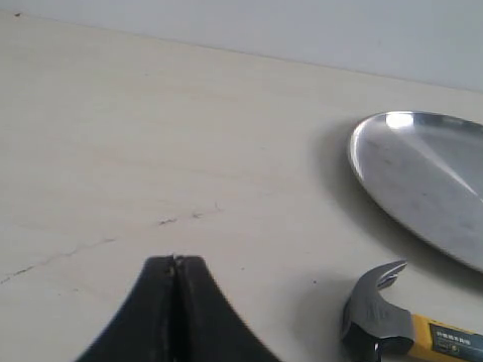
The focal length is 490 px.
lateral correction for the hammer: right
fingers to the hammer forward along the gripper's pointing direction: 141mm
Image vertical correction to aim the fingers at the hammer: down
